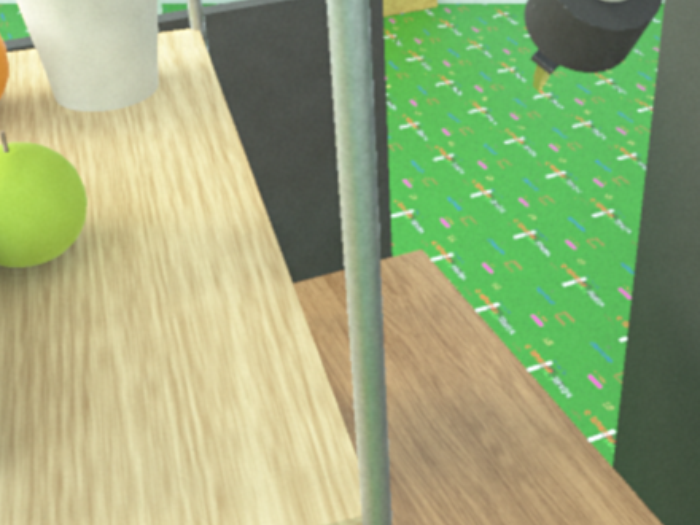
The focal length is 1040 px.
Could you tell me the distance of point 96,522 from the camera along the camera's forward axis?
0.362 m

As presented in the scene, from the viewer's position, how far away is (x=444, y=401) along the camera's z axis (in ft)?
2.671

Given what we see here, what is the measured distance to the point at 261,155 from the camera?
0.997m

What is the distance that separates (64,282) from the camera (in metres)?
0.486

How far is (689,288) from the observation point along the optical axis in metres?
1.052
